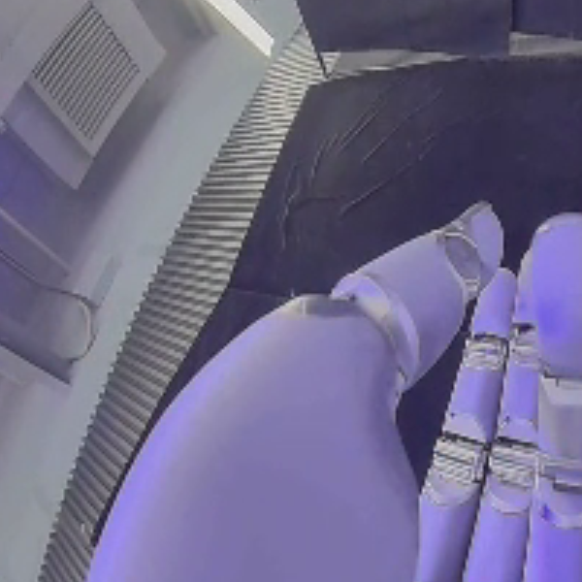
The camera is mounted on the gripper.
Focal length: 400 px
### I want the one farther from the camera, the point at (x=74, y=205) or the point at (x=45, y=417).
My answer is the point at (x=74, y=205).

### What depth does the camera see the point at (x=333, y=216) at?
Its depth is about 1.07m.

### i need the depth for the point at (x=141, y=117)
It's about 1.88m away.

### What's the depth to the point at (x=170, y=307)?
Somewhere near 1.47m.

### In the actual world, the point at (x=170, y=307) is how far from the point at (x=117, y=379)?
It comes to 0.32m.

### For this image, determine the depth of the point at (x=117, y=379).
The depth is 1.49m.

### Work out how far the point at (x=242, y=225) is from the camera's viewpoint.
Somewhere near 1.42m.

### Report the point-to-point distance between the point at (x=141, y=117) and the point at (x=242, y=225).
Roughly 0.90m.

